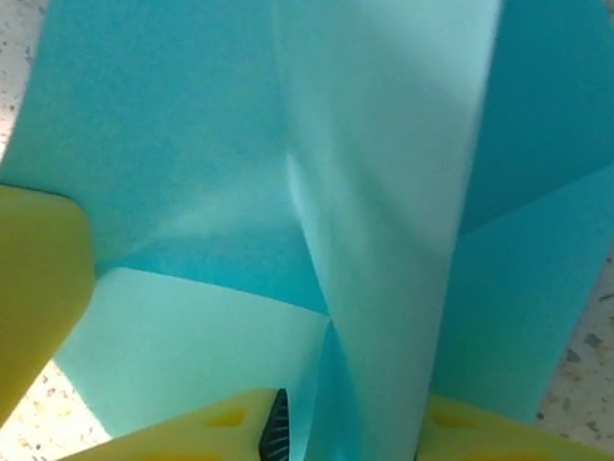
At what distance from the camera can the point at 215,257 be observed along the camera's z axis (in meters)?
0.09

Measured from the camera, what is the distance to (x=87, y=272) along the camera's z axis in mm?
82

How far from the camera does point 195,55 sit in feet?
0.27

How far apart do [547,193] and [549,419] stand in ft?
0.12

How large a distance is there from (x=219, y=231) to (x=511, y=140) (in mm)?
45

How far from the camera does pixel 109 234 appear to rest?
8.5 centimetres

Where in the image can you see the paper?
(370, 61)

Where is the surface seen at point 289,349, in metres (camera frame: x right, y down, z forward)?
(-0.003, 0.019, 0.092)

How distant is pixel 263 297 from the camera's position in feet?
0.30

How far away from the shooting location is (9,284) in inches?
2.61

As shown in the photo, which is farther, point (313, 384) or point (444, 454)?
point (313, 384)

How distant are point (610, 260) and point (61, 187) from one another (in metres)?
0.08

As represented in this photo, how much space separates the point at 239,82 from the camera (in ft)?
0.28

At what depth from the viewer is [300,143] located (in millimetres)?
87

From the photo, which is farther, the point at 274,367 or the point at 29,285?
the point at 274,367

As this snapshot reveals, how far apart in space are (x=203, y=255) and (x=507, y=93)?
0.05 m

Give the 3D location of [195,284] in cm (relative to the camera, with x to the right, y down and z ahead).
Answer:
(-1.7, 0.8, 9.1)
